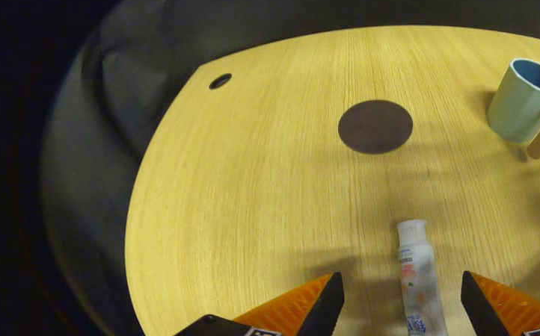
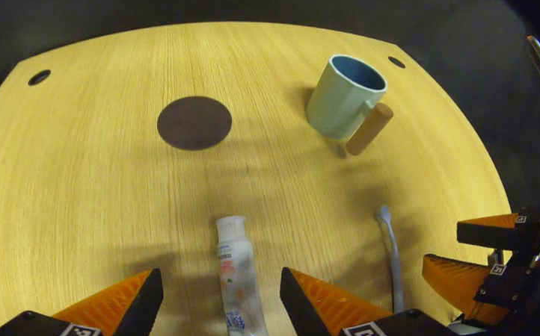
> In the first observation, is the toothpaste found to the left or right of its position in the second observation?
Right.
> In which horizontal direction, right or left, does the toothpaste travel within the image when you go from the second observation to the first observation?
Right.
